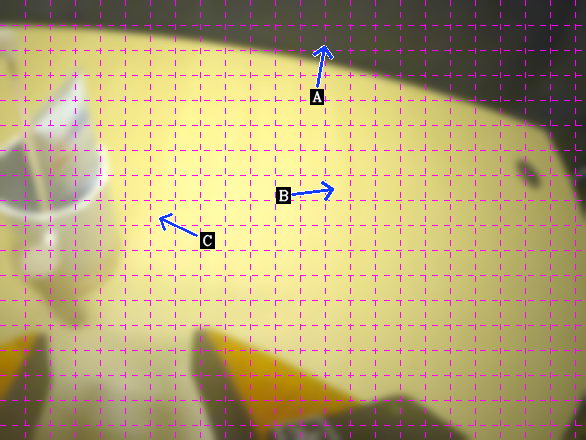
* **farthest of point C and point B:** Point B.
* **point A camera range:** 55.2 centimeters.
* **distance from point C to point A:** 42.0 centimeters.
